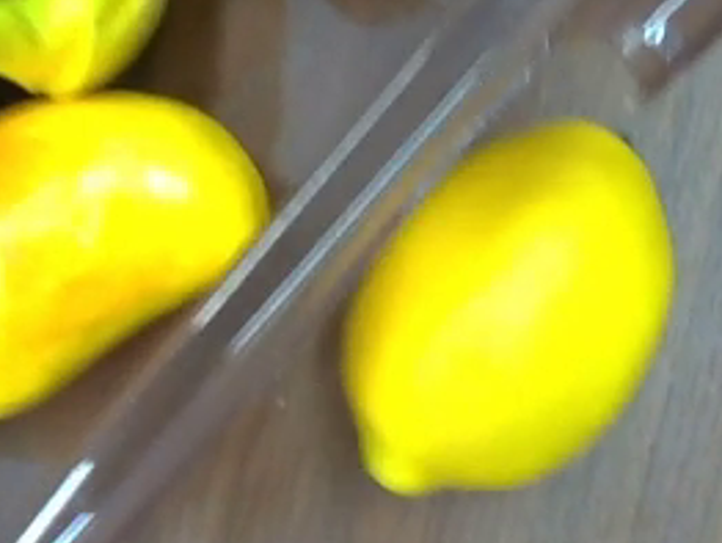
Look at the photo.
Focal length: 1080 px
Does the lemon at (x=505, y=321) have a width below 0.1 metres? Yep
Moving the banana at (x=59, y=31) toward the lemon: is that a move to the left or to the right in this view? Right
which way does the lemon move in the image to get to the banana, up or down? Up
